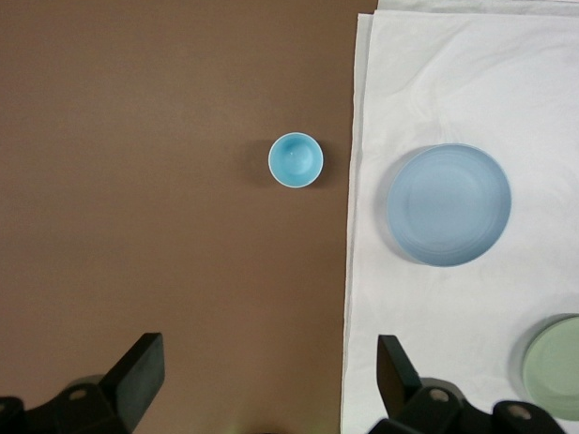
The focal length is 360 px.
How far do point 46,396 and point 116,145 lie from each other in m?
0.484

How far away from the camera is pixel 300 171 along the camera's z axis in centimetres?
58.0

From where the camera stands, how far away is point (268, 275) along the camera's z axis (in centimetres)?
62.1

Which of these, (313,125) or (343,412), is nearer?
(313,125)

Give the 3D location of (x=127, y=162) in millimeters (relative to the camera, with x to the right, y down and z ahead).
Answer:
(-264, -89, 593)

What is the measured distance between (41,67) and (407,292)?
2.285 feet

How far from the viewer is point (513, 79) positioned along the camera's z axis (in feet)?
1.832

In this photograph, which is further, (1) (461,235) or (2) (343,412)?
(2) (343,412)

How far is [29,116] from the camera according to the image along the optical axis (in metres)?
0.582

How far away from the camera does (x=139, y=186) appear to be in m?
0.599

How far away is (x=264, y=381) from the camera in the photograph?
25.74 inches

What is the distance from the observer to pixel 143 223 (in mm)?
610

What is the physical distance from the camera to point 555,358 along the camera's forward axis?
634mm

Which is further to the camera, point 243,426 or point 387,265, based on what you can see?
point 243,426

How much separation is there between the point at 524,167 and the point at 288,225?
0.394m

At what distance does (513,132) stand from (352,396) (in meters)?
0.529

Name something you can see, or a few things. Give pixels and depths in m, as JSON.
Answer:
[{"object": "cloth", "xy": [458, 74], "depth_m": 0.559}]

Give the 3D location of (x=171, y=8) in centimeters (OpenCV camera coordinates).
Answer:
(-18.0, -31.7, 55.2)
